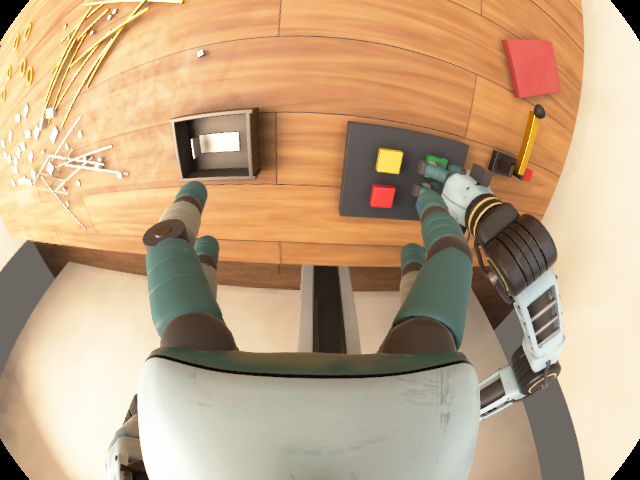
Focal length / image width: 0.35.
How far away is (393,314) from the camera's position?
1565mm

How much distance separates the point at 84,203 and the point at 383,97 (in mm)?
841

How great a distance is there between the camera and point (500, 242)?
0.574 feet

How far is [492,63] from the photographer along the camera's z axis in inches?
10.11

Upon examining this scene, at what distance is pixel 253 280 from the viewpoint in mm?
1653

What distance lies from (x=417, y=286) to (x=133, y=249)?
0.75 metres

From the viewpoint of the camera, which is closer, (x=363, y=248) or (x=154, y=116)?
(x=154, y=116)

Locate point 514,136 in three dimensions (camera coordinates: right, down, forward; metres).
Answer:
(0.442, -0.235, 0.343)

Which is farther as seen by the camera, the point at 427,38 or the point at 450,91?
the point at 450,91

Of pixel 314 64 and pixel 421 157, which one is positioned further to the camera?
pixel 421 157

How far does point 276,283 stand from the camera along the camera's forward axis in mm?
1672

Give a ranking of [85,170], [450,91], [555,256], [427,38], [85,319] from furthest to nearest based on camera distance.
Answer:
[85,319]
[85,170]
[450,91]
[427,38]
[555,256]

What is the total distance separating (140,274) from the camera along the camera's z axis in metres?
1.64

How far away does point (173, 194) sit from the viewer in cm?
42.9

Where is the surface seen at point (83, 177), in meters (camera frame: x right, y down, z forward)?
(-0.663, -0.175, 0.369)

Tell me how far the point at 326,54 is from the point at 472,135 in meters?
0.32

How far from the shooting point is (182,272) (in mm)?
54

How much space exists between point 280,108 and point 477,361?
1835 mm

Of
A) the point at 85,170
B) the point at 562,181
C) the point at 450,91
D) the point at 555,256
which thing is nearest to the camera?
the point at 555,256

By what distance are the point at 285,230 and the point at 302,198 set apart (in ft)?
0.29

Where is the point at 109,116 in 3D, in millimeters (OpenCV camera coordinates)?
(-472, -277, 296)

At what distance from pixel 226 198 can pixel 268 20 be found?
0.36m

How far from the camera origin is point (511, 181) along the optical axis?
1.347ft
